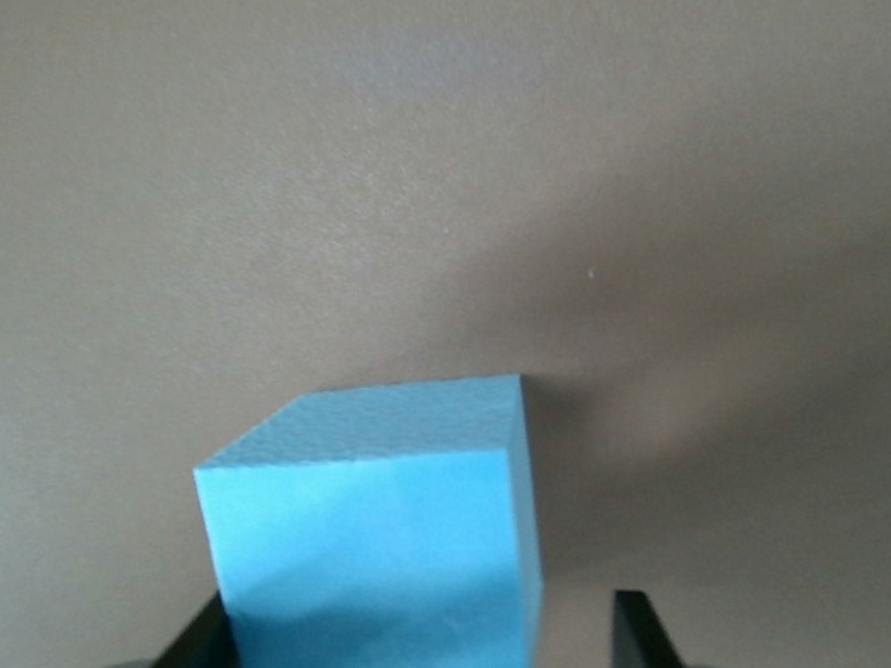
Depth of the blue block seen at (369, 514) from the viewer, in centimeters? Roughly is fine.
about 11 centimeters

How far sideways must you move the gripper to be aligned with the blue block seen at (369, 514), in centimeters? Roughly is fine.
left 1 centimeter

